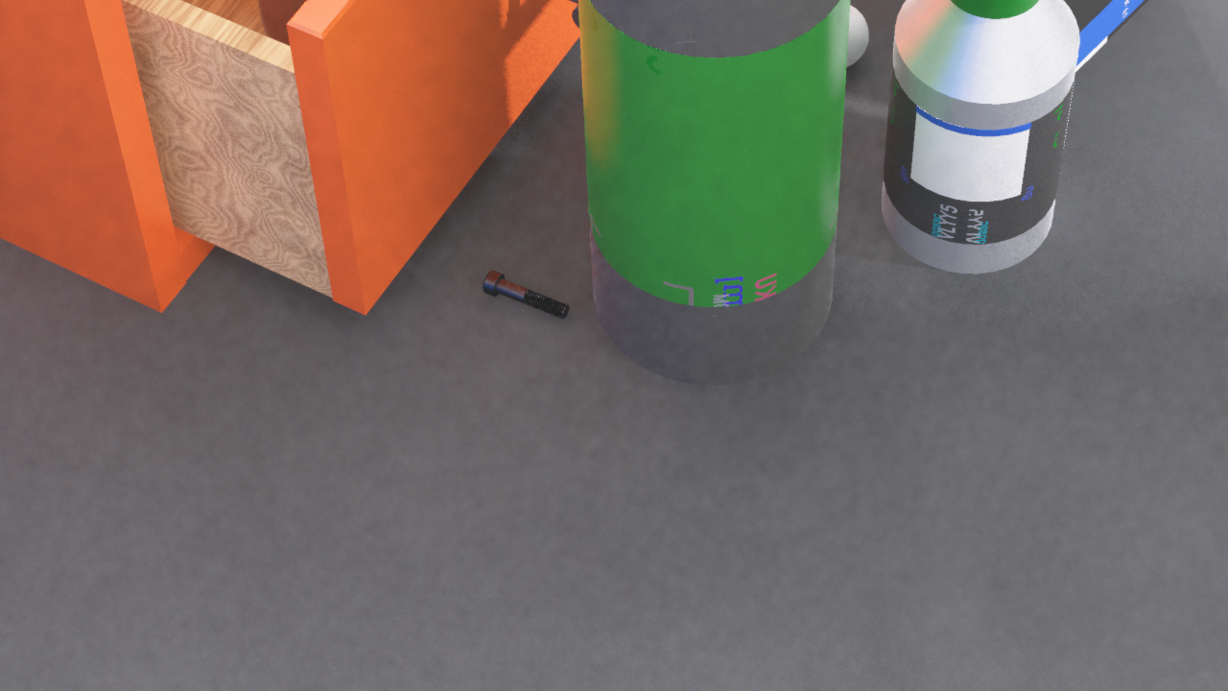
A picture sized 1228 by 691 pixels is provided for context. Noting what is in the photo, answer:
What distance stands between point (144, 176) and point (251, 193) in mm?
33

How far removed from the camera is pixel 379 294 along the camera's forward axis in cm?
89.5

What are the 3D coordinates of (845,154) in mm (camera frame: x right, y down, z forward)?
(76, -62, 947)

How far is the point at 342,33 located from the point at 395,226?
0.324ft

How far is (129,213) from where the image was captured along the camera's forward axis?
87.7cm

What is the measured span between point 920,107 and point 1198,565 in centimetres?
15.9

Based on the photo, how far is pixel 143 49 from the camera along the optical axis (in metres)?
0.848

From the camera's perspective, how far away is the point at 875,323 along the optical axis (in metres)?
0.905

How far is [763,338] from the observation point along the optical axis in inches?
34.56

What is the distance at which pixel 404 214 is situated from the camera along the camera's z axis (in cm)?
88.8

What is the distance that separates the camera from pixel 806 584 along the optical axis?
2.785ft

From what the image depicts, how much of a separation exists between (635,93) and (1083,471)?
18.9 cm

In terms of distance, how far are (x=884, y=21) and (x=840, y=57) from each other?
0.180 m

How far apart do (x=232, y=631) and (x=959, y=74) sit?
26.9cm

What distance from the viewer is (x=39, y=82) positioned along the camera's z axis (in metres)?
0.846

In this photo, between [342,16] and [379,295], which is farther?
[379,295]

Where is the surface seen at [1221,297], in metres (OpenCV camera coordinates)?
(0.191, -0.015, 0.908)

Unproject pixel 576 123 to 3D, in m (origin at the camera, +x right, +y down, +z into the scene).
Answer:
(-0.013, -0.074, 0.958)

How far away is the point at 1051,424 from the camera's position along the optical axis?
881mm
